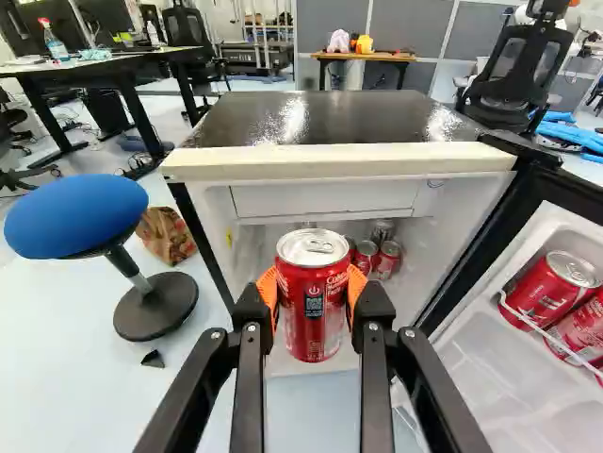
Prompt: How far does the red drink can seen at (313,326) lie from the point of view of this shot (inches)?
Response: 6.3 inches.

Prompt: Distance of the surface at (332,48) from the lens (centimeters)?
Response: 229.8 centimeters.

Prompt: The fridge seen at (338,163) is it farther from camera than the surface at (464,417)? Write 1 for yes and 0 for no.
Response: 1

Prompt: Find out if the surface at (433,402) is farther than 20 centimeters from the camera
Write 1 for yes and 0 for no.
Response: 0

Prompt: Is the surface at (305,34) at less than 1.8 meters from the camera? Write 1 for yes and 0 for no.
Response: 0

